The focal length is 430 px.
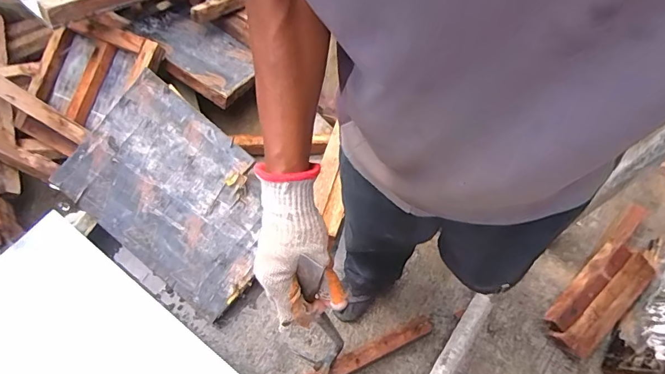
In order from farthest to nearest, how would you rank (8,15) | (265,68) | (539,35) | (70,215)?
(8,15) > (70,215) > (265,68) > (539,35)

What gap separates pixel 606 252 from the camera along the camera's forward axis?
118.7 cm

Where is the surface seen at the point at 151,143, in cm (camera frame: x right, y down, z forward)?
(-49.5, -11.7, 113.0)

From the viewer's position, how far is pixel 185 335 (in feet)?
3.723

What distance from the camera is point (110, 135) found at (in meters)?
1.114

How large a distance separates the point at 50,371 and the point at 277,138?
39.04 inches

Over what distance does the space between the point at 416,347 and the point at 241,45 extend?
107.8 cm

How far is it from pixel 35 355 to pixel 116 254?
12.81 inches

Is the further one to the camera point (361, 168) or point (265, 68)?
point (361, 168)

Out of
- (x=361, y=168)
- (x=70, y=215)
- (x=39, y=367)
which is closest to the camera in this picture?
(x=361, y=168)

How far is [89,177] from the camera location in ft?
3.586

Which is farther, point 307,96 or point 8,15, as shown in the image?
point 8,15

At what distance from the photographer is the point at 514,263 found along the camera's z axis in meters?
0.669

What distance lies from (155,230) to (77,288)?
262mm

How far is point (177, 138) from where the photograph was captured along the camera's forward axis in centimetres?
113.3

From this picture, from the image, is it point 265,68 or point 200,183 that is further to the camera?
point 200,183

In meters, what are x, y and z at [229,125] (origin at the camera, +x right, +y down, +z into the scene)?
(-0.348, -0.201, 1.409)

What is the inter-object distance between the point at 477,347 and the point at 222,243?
0.724 meters

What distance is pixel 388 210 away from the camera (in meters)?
0.656

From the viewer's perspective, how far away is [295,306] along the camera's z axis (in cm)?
40.8

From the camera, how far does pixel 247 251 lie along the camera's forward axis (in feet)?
3.675

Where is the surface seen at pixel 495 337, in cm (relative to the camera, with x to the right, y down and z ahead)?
(42.6, 40.2, 115.1)

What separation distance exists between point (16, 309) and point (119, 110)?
567mm
